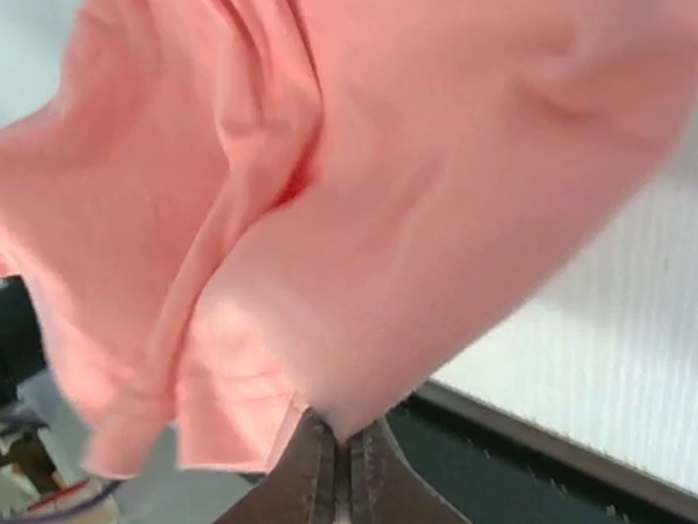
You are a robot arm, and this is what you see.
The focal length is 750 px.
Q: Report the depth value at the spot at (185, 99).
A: Around 250 mm.
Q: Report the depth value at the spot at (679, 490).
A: Around 211 mm.
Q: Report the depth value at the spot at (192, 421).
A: Around 216 mm.
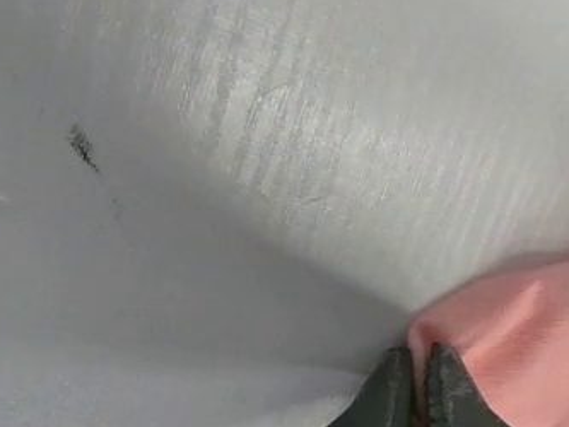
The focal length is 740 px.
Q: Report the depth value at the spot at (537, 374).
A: Around 155 mm.
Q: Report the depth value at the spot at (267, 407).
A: Around 142 mm.
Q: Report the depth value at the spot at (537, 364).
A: Around 154 mm.
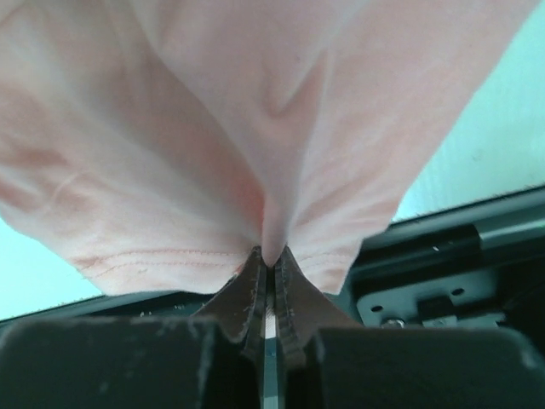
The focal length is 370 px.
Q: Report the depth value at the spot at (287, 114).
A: Around 120 mm.
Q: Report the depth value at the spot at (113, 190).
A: Around 138 mm.
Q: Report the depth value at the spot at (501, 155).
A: Around 132 mm.
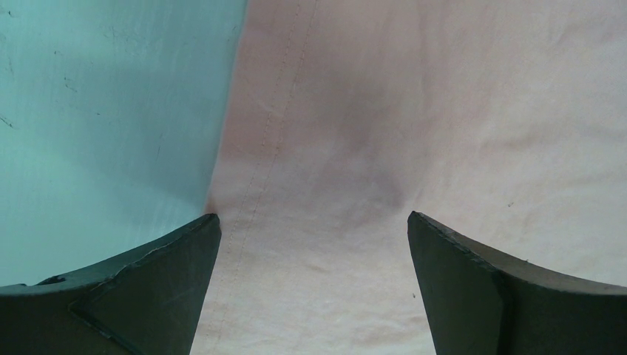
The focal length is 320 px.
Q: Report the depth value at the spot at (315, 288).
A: Around 178 mm.
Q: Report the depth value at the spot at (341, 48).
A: Around 130 mm.
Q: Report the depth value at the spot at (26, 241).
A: Around 147 mm.
